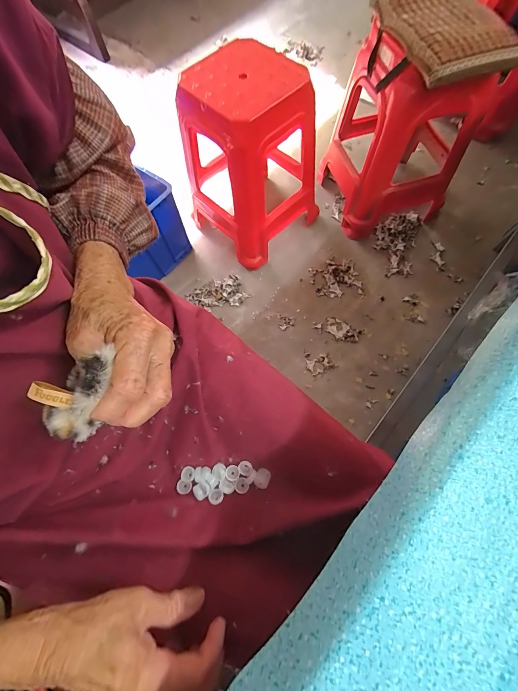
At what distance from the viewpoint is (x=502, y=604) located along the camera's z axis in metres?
0.160

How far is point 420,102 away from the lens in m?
0.816

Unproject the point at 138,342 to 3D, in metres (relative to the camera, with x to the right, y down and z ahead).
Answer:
(-0.083, -0.002, 0.204)

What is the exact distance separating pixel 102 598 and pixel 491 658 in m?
0.262

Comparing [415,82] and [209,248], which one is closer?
[415,82]

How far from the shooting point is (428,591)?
0.162 metres

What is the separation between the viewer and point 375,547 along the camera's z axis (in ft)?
0.587

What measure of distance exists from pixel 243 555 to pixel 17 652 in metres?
0.178

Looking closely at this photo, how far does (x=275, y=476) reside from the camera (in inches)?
12.93

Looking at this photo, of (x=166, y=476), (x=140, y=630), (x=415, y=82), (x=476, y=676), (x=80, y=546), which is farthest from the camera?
(x=415, y=82)

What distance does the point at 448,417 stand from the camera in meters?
0.208

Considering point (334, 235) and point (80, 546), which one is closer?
point (80, 546)

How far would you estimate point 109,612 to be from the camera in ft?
0.743

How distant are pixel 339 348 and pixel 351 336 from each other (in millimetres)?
62

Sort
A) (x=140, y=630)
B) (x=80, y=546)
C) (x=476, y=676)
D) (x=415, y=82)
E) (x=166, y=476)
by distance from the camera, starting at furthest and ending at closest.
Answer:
(x=415, y=82), (x=166, y=476), (x=80, y=546), (x=140, y=630), (x=476, y=676)

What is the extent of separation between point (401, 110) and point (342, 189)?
1.110 ft

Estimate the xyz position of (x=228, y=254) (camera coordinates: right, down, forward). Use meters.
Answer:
(-0.120, -0.365, 1.176)

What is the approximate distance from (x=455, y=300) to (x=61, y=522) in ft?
4.059

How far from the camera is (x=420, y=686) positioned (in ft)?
0.484

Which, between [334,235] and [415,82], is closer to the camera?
[415,82]

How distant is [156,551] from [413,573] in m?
0.228

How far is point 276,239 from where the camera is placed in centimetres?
116.5

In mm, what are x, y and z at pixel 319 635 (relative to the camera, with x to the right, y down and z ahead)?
(34, 163, 165)
